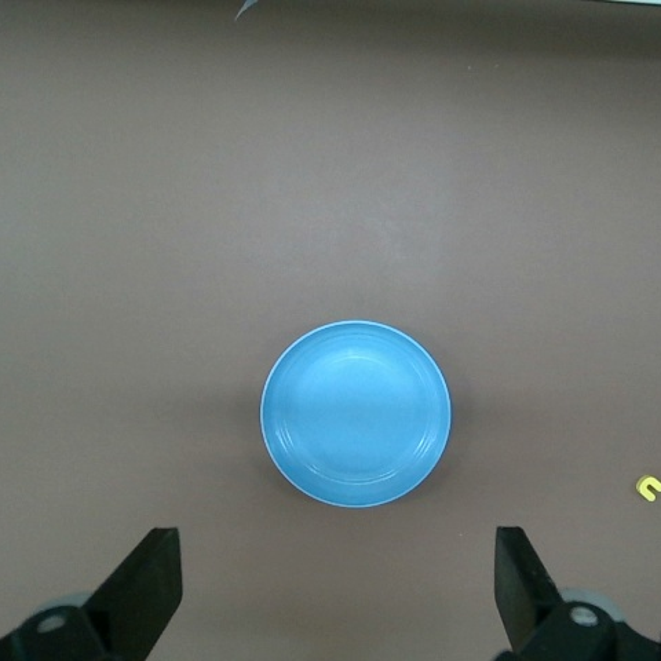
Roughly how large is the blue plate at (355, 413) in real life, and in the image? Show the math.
True size: about 19.6 cm
Opposite edges: (289, 347), (422, 480)
Size in pixels = sqrt((422 - 289)^2 + (480 - 347)^2) = 188 px
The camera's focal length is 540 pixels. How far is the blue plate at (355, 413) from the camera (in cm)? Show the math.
Distance from the camera = focal length * true size / size in pixels = 540 * 19.6 / 188 = 56.3 cm
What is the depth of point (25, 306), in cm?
56.3
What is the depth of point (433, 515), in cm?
58.8
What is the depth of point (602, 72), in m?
0.56
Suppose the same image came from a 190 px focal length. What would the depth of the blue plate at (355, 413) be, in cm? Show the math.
Distance from the camera = focal length * true size / size in pixels = 190 * 19.6 / 188 = 19.8 cm
